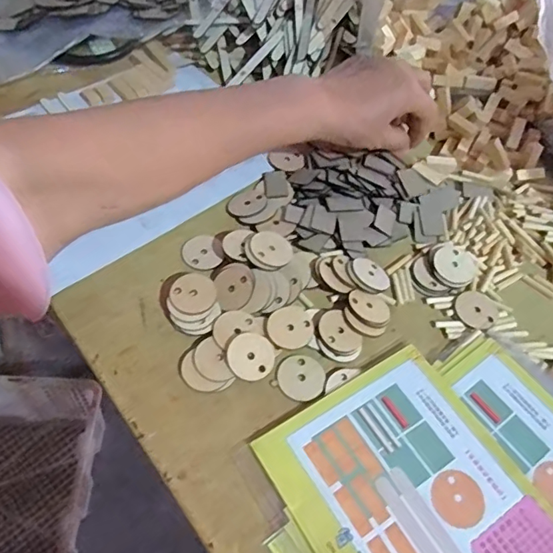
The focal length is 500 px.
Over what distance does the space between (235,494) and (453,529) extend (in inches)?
5.38

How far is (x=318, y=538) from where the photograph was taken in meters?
0.299

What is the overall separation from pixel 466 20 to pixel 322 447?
0.510 metres

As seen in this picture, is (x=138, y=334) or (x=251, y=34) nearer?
(x=138, y=334)

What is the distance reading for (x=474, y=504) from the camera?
1.033 feet

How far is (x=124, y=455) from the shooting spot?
41.33 inches

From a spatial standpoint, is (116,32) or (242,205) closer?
(242,205)

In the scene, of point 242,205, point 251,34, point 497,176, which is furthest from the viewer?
point 251,34

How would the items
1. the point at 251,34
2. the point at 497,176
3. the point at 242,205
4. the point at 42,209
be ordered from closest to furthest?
1. the point at 42,209
2. the point at 242,205
3. the point at 497,176
4. the point at 251,34

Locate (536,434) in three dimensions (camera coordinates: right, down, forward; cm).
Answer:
(18.0, 10.9, 34.4)

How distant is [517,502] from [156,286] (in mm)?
295

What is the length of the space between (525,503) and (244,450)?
0.601 ft

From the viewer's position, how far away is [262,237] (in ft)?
1.320

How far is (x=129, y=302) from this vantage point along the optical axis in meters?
0.386

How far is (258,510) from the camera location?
311 mm

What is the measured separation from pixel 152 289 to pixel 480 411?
26.2cm

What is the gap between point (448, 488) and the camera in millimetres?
320

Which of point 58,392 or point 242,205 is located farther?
point 58,392

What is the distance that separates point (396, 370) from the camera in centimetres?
36.4

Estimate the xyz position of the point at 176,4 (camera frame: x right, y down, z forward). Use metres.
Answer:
(-0.118, -0.323, 0.589)

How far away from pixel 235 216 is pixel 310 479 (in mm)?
226

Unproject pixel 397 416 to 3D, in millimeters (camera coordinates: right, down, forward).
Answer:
(84, 97, 345)

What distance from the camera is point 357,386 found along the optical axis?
35.7 centimetres
